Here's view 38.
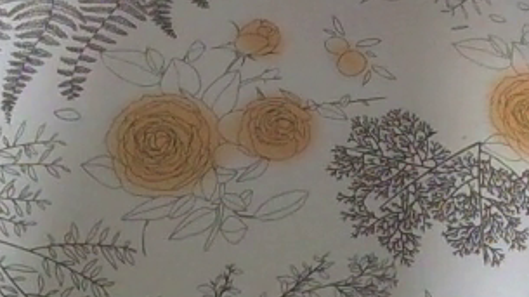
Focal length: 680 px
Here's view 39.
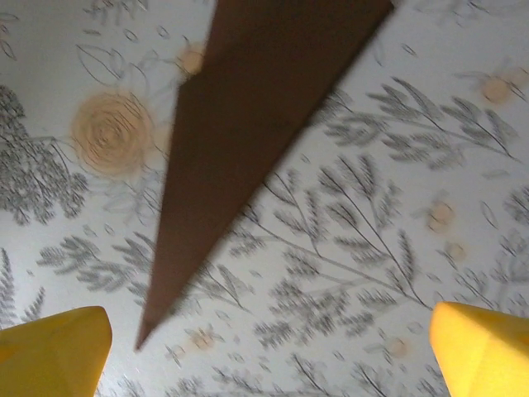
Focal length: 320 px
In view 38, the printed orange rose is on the left.
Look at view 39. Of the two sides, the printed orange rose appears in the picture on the left.
